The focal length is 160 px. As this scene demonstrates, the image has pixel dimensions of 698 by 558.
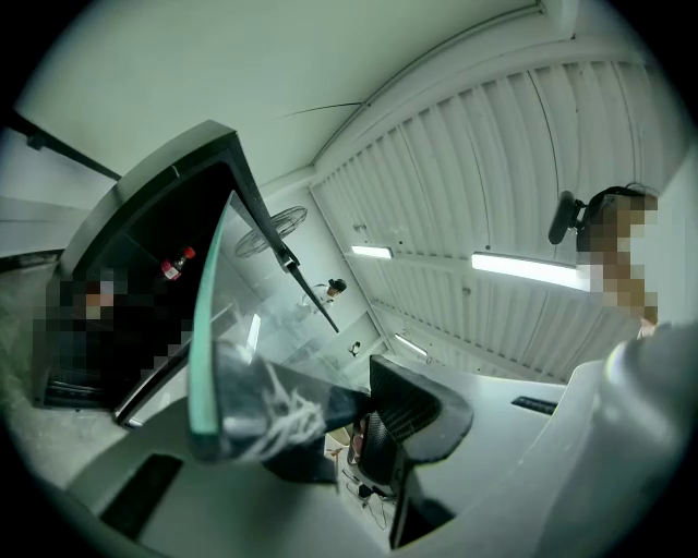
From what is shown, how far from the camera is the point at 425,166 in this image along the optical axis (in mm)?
1536

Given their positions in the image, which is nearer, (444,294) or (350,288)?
(444,294)

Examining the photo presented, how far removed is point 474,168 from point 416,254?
1549 millimetres

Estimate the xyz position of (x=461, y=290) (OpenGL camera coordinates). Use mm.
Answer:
(1657, -173, -2186)

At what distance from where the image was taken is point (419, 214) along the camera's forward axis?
203.7 cm

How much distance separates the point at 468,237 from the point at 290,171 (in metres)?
2.806

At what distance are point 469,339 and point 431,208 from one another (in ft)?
8.111

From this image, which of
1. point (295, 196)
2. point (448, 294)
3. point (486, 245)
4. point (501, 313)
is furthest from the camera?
point (295, 196)

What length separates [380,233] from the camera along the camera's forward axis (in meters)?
2.958

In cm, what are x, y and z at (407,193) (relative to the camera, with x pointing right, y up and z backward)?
(75.0, 113.0, -197.4)

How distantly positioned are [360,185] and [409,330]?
3831mm

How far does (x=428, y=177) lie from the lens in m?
1.604

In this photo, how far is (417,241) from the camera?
2369mm

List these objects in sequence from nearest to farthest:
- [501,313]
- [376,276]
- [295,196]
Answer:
[501,313] < [295,196] < [376,276]

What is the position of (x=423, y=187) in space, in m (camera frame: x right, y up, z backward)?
(0.878, 1.093, -1.742)

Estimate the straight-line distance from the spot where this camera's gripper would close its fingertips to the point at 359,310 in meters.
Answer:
4.840

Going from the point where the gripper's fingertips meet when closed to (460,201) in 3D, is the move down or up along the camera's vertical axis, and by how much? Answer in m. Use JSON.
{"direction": "up", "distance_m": 0.890}

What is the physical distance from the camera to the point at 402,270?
10.176ft

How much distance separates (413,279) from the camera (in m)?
2.994

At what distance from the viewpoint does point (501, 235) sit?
1.323 m

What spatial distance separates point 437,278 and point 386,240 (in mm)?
1123

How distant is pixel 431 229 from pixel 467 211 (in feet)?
1.865

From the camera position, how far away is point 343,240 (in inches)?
159.94

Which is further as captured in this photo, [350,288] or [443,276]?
[350,288]

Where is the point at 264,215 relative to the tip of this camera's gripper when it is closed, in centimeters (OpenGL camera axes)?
(-19.3, 19.1, -21.0)

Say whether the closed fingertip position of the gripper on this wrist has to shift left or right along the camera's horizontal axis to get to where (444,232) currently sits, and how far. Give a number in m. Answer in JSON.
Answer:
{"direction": "right", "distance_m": 1.192}

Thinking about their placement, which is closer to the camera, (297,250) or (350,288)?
(297,250)
